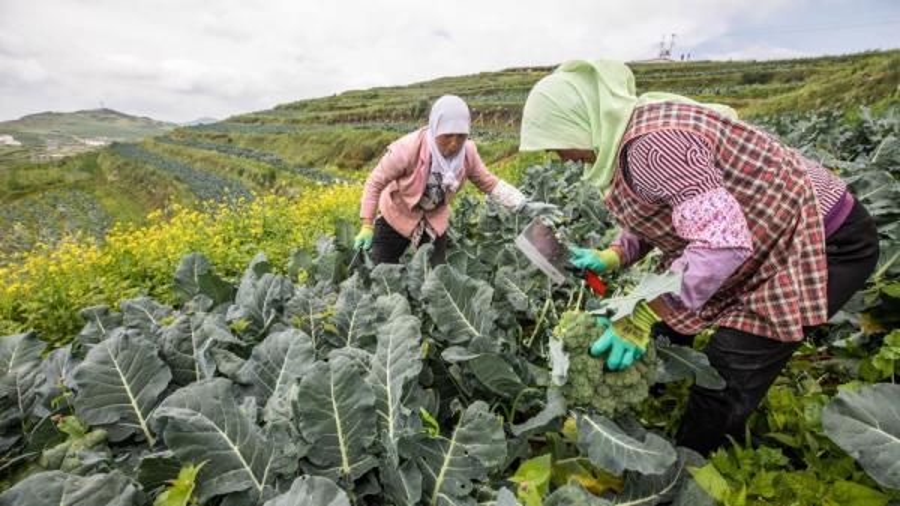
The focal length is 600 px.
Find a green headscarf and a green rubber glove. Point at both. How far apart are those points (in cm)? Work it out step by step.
Green headscarf: at (588, 111), depth ≈ 141.4 cm
Green rubber glove: at (624, 338), depth ≈ 133.6 cm
Difference across the image ≈ 52.5 cm
Depth difference = 141.4 - 133.6 = 7.8 cm
Straight-line distance = sqrt(difference across the image^2 + depth difference^2) = sqrt(52.5^2 + 7.8^2) = 53.1 cm
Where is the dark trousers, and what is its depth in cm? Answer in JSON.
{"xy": [765, 353], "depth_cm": 151.0}
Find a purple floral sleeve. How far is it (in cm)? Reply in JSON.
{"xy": [692, 210], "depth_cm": 127.7}
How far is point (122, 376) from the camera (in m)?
1.29
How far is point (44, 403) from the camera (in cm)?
138.2
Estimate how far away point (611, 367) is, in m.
1.34
